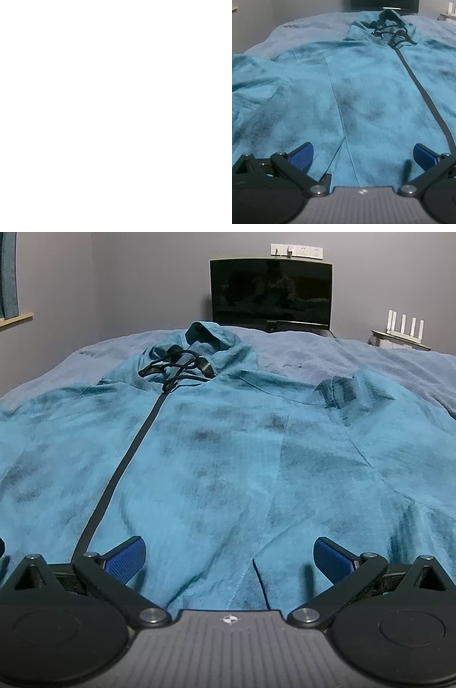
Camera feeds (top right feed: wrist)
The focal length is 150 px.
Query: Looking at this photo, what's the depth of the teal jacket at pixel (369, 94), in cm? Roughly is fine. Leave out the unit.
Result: 27
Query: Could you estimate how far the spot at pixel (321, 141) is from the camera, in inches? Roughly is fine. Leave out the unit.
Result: 8
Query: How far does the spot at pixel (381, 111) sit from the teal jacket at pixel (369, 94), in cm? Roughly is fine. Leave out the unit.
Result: 5
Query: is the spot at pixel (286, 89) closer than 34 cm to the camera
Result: yes
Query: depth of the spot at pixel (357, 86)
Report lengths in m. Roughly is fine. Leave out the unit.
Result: 0.29
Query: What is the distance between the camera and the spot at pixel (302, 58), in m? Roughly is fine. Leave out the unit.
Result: 0.39
